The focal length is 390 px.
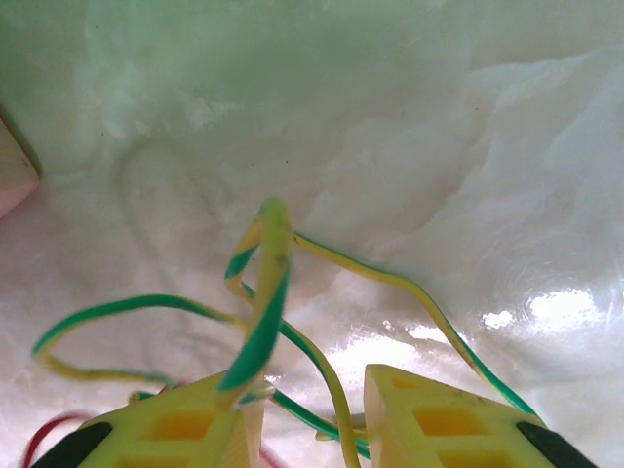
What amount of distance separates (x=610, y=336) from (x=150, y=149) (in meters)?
0.133

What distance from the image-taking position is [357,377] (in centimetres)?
11.9

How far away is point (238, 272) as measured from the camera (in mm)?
117

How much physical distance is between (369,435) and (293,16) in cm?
9.9

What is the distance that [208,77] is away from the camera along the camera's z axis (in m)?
0.100

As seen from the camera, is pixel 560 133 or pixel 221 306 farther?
pixel 221 306

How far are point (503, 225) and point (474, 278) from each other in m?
0.016

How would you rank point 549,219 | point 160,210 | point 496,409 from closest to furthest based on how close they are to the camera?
point 496,409
point 549,219
point 160,210

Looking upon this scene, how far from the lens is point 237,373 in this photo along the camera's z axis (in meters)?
0.083

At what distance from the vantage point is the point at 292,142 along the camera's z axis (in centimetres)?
10.0

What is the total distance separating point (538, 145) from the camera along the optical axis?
0.086 m

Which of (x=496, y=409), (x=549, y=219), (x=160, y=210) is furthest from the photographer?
(x=160, y=210)

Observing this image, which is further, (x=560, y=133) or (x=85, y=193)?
(x=85, y=193)

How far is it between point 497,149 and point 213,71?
0.240 ft

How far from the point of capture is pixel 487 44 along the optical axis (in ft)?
0.270

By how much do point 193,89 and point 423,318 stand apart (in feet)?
0.290

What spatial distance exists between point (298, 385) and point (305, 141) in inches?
3.06

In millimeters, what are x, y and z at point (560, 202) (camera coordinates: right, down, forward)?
(58, -8, 89)

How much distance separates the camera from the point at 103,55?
4.12 inches

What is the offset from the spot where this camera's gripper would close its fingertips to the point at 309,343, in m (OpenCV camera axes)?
(-0.001, -0.003, 0.026)

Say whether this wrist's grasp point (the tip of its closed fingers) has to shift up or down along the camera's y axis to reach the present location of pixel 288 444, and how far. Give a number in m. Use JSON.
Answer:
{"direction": "down", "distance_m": 0.038}

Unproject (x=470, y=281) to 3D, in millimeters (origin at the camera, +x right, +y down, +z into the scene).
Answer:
(41, 11, 100)

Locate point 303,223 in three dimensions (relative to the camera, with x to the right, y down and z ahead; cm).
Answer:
(-0.2, -0.4, 10.6)

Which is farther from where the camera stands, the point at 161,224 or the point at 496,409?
the point at 161,224

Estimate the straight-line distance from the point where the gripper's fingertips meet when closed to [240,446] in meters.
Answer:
0.028

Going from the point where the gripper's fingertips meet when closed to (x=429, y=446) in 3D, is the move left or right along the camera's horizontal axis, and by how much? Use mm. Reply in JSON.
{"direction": "right", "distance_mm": 17}

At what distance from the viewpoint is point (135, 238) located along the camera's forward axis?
0.402ft
